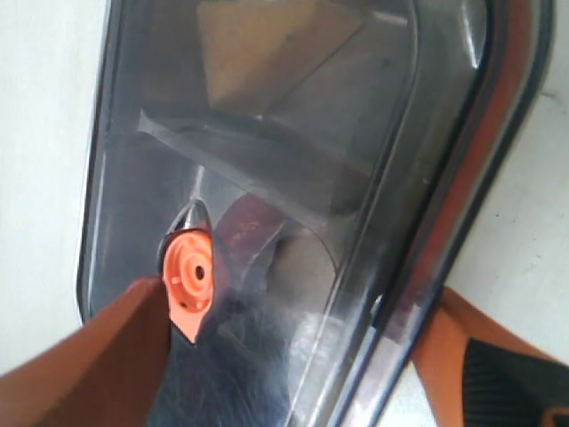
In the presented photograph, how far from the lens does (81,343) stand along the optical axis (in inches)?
3.26

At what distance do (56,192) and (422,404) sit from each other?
1.099ft

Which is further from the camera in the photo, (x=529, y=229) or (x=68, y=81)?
(x=68, y=81)

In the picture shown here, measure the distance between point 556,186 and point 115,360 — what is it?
145 millimetres

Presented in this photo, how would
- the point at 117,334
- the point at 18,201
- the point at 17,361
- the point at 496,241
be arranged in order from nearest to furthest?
1. the point at 117,334
2. the point at 496,241
3. the point at 18,201
4. the point at 17,361

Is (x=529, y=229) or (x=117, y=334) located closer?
(x=117, y=334)

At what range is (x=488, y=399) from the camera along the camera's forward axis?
7.7 cm

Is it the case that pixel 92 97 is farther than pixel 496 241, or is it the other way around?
pixel 92 97

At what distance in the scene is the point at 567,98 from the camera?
14.5cm

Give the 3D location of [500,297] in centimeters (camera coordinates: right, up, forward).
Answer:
(8.2, -3.9, 16.6)

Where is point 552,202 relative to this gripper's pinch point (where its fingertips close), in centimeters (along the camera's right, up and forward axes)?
(9.1, 2.9, 3.2)

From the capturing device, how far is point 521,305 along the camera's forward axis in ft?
0.53

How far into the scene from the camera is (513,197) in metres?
0.16

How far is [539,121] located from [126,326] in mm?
144

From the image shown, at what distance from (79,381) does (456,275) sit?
0.14 metres

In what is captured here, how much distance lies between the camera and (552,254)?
15.4cm

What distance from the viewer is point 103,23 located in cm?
30.5

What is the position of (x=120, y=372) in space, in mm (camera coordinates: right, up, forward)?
(-33, -36, 89)

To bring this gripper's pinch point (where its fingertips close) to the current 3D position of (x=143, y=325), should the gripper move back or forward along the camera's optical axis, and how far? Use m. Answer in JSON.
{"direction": "back", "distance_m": 0.020}

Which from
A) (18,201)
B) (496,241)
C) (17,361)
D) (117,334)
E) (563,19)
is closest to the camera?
(117,334)

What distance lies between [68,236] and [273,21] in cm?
29.3

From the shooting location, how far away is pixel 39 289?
17.04 inches

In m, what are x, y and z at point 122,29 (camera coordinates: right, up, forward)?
(-0.073, 0.074, 0.199)

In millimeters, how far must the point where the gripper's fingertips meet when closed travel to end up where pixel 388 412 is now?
118

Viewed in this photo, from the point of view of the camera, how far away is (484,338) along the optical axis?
0.277 feet

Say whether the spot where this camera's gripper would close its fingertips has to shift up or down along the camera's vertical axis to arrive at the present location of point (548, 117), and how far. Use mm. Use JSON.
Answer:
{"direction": "up", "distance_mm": 57}

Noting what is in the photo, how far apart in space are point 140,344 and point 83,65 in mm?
293
